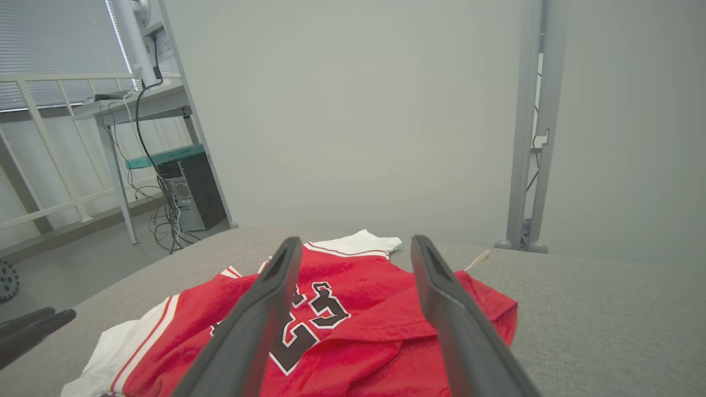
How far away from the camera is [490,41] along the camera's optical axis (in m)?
0.525

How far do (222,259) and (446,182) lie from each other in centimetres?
52.2

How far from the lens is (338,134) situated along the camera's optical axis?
740mm

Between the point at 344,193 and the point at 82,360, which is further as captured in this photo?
the point at 344,193

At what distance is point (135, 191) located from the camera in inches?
74.61

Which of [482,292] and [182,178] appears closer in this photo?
[482,292]

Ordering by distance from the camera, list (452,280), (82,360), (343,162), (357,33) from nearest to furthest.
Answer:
(452,280) < (82,360) < (357,33) < (343,162)

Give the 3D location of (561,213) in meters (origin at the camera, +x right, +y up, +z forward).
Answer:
(0.457, 0.016, 0.586)

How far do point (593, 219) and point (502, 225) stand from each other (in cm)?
17.4

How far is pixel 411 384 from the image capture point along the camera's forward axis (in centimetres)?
20.9

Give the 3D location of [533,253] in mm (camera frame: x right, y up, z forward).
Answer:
(255, -47, 381)

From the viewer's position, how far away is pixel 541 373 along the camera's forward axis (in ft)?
0.677

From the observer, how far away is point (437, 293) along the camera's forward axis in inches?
3.12

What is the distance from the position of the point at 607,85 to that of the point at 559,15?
153mm

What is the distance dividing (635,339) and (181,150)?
166.3cm

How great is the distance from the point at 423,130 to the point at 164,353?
62.4 centimetres

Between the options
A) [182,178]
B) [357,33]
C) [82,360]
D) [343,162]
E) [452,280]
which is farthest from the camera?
[182,178]

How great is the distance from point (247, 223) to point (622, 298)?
3.406ft

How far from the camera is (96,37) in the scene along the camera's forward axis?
1.685m

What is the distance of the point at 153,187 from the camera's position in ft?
6.462

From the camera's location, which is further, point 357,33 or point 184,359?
point 357,33

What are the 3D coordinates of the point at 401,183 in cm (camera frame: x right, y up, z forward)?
(12.8, 9.7, 71.6)

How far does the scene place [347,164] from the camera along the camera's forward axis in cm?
76.5
